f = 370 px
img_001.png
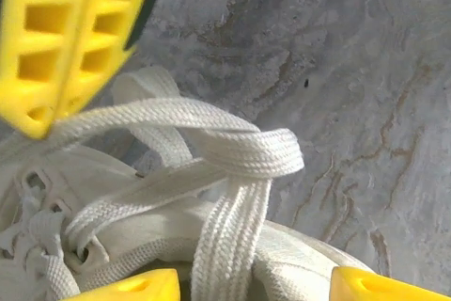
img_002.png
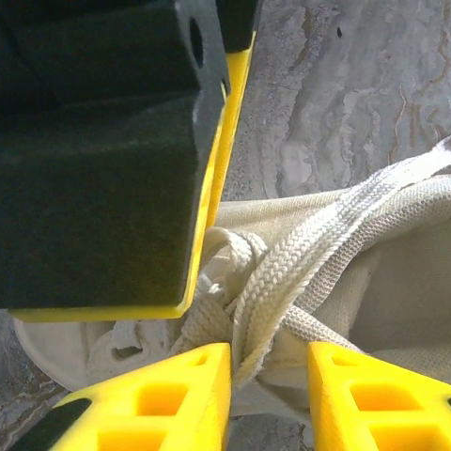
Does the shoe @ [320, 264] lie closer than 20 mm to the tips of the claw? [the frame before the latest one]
No.
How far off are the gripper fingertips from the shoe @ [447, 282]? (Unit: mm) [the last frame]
62 mm.
